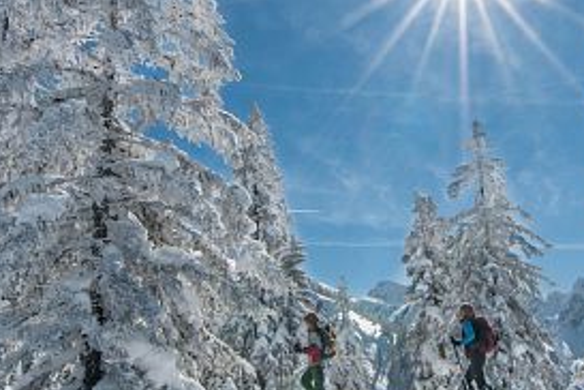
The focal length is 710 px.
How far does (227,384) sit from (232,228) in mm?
3316

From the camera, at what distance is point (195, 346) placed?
11833 millimetres

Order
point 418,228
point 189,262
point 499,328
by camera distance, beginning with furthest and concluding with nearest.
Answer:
1. point 418,228
2. point 499,328
3. point 189,262

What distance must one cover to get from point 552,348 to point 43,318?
2632 centimetres

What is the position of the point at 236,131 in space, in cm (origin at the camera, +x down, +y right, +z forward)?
(-113, -95, 1299)

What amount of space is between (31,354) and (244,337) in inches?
1025

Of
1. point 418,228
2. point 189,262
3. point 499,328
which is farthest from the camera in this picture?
point 418,228

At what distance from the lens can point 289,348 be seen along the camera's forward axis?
35555mm

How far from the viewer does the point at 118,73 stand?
12032 millimetres

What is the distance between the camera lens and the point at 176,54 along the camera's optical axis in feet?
40.9

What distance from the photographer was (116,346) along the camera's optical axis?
34.2 ft

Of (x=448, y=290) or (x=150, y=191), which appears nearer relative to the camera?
(x=150, y=191)

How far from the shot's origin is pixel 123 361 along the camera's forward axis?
1051 cm

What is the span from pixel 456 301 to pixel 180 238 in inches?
838

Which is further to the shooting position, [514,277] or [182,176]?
[514,277]

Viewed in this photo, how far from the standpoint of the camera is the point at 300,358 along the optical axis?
36045 millimetres

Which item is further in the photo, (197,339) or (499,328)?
(499,328)

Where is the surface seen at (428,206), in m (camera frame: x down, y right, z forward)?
(0.60, 7.01, 35.90)

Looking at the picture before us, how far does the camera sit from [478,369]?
17956 mm

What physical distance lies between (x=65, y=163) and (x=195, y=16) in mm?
3495

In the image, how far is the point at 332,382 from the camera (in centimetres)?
3681

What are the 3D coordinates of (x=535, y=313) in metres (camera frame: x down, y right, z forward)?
(5.49, 11.22, 31.90)

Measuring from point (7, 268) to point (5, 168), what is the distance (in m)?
1.89
